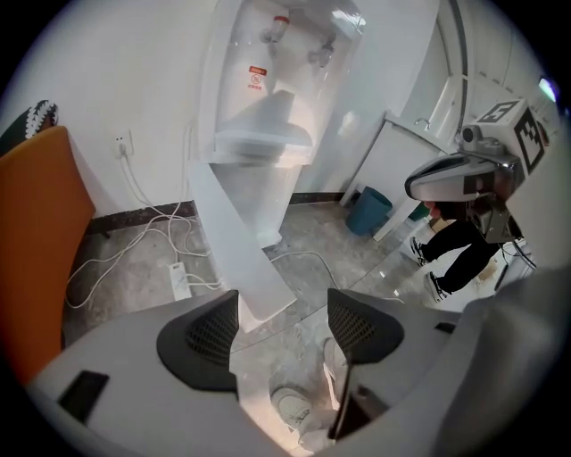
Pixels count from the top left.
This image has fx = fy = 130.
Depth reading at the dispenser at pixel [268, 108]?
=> ~22.5 cm.
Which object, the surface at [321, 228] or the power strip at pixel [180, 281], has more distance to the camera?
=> The surface at [321, 228].
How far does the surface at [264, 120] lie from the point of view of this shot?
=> ~24.0 cm.
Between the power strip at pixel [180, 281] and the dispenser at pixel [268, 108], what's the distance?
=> ~56.1 cm.
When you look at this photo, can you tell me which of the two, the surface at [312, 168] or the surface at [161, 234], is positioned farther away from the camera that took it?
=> The surface at [312, 168].
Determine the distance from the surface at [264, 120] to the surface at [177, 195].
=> ~50.4 cm.
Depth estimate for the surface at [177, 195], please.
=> ~49.6 cm.
